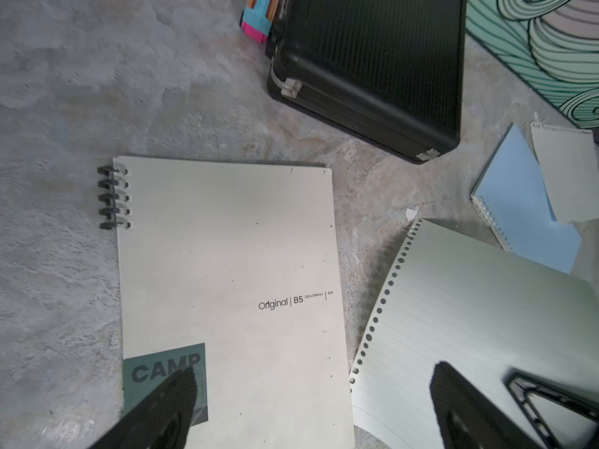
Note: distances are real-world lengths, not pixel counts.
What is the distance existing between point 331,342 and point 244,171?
17.8cm

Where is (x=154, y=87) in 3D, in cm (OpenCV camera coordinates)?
(-12.3, -10.9, 22.4)

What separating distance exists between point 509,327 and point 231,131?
305 mm

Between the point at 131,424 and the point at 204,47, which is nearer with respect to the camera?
the point at 131,424

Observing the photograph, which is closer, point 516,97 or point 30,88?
point 30,88

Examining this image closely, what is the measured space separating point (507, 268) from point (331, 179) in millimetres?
202

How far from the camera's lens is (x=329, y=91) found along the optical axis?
0.225 meters

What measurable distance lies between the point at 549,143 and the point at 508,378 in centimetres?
46.8

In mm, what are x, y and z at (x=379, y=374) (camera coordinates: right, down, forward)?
(81, 142, 248)

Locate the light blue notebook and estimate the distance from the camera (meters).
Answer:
[522,217], 0.386 meters

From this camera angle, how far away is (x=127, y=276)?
7.81 inches

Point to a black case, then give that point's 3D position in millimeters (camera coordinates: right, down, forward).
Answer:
[366, 70], at (62, -132, 228)

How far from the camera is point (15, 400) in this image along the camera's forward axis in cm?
17.1

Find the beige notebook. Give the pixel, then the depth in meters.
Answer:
(230, 272), 0.225 meters

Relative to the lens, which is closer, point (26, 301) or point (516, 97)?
point (26, 301)

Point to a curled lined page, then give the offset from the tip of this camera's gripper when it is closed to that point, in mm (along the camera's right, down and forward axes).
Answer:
[463,318], offset (151, 33, 135)

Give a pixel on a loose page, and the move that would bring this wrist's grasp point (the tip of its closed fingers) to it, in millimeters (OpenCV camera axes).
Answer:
(565, 175), offset (504, -139, 359)

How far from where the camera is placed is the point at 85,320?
0.188 m

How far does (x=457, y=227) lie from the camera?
13.25 inches

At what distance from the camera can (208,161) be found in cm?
23.2

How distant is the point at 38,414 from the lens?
174 mm

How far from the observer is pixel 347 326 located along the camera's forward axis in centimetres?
25.9
